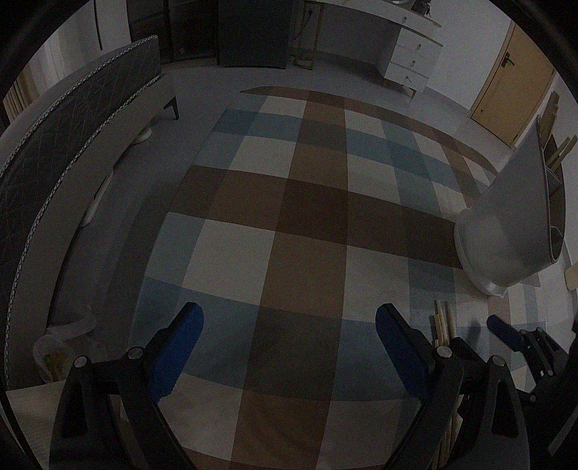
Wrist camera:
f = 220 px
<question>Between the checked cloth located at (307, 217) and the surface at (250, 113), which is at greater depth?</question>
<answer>The surface at (250, 113) is the more distant one.</answer>
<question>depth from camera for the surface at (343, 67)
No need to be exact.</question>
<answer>135 centimetres or so.</answer>
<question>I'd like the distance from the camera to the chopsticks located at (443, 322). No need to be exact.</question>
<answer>Somewhere near 16 centimetres.</answer>
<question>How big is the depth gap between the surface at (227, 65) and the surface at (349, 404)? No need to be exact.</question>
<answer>102 centimetres farther.</answer>
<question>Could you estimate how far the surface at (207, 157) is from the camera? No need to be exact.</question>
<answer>That's 22 centimetres.</answer>
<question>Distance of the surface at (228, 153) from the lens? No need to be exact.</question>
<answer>Depth: 23 centimetres.</answer>
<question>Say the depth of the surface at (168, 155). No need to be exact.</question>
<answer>Depth: 69 centimetres.</answer>
